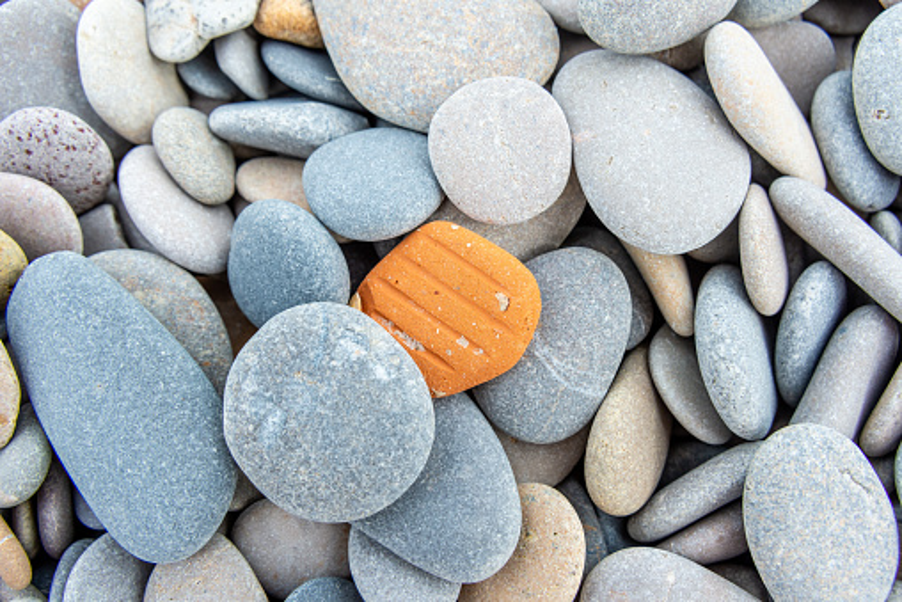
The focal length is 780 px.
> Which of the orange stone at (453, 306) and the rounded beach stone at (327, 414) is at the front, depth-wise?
Pretty sure it's the rounded beach stone.
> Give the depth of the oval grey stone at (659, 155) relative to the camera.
I'd say 23.0cm.
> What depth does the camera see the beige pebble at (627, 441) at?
It's roughly 23.3cm from the lens.
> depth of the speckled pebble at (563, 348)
23.6cm, roughly.
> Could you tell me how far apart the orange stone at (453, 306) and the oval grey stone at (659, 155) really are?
Around 7.6cm, point to point.
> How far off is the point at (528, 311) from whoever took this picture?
Depth: 22.5cm.
